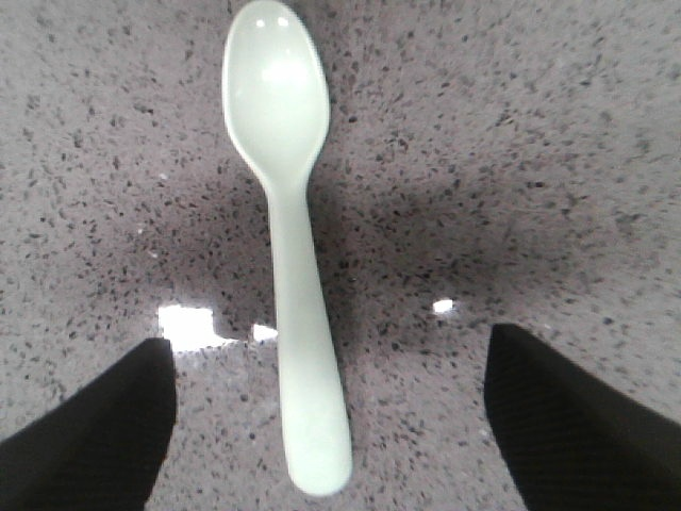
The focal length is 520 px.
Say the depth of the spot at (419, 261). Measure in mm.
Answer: 174 mm
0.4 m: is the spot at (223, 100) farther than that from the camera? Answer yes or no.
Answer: no
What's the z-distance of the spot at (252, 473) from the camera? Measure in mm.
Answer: 178 mm
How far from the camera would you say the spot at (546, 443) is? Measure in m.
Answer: 0.086 m
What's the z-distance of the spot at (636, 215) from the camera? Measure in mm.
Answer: 174 mm
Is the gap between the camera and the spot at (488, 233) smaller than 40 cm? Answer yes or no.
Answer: yes
